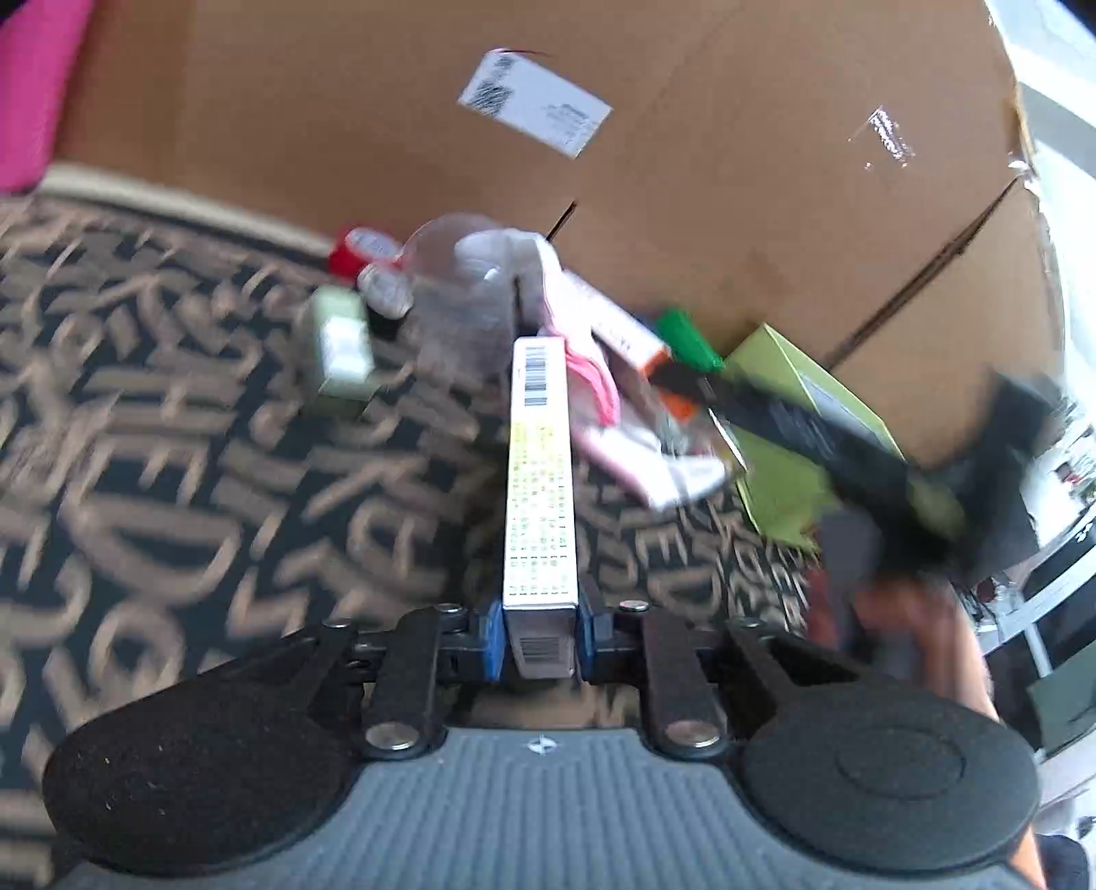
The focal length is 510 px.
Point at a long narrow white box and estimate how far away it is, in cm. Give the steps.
Pixel: (538, 479)
Edge pixels: (505, 508), (574, 508)
Size in pixels = 574 − 505 = 69 px
Physical size ≈ 1.9 cm
Depth = focal length × physical size ÷ size in pixels = 510 × 1.9 ÷ 69 = 14.0 cm
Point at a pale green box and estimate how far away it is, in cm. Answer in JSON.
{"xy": [340, 352], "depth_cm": 18.2}
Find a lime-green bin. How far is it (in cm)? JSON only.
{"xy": [794, 383], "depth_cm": 34.9}
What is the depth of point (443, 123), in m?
0.23
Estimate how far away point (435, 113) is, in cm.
22.9
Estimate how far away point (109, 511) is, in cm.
11.3
